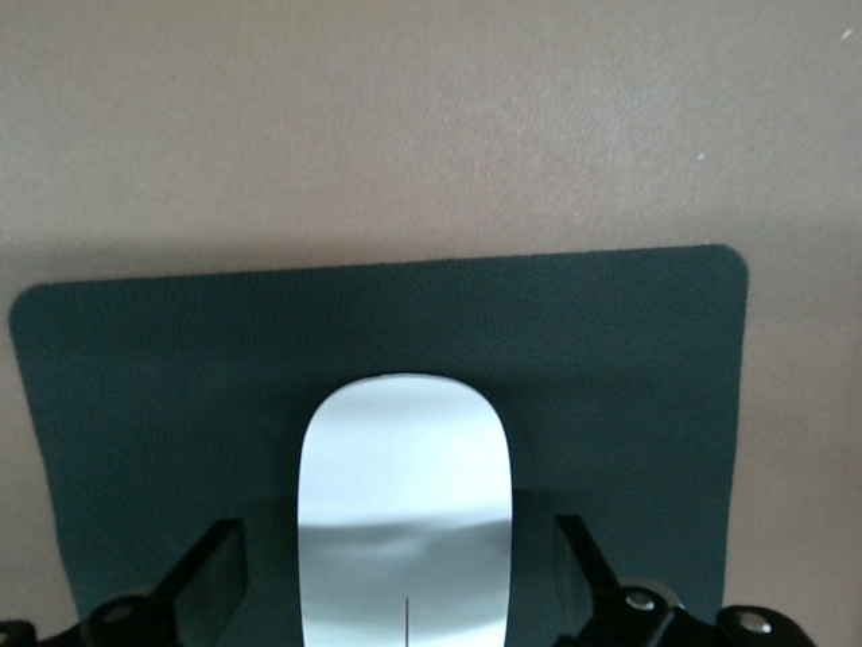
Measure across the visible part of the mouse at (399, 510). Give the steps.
Real span ≈ 6.0 cm
Edges: (298, 510), (512, 510)
Span in the image = 512 − 298 = 214 px
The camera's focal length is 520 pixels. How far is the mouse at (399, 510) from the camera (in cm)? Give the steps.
Distance from the camera = focal length × real span / span in the image = 520 × 6.0 / 214 = 14.6 cm
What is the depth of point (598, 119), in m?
0.137
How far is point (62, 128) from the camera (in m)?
0.127
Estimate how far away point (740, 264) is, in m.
0.150
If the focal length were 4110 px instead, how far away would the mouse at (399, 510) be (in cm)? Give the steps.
Distance from the camera = focal length × real span / span in the image = 4110 × 6.0 / 214 = 115.2 cm
